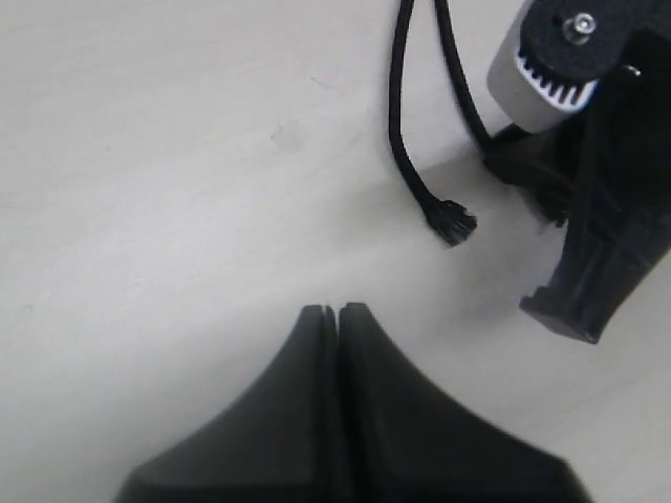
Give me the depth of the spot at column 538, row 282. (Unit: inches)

Approximately 10.5 in.

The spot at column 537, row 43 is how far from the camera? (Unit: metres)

Approximately 0.137 m.

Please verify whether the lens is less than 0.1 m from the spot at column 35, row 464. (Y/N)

N.

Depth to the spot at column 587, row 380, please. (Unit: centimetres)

Approximately 26.3 cm.

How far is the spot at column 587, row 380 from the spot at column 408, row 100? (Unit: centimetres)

Approximately 17.0 cm.

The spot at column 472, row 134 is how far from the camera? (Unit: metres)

Approximately 0.275 m.

